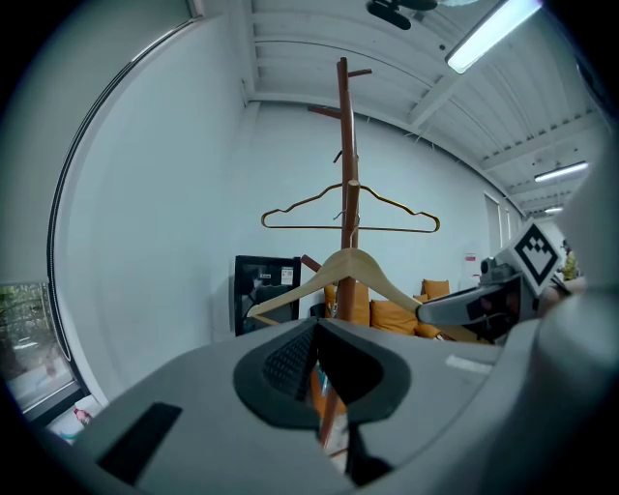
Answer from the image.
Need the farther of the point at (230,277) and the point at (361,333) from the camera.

The point at (230,277)

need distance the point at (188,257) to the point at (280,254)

68.2 cm

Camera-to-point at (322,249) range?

123.9 cm

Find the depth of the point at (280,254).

119.9 cm

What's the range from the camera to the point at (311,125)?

129.6 cm

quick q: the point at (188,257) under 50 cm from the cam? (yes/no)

No

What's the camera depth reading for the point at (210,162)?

85.7 cm

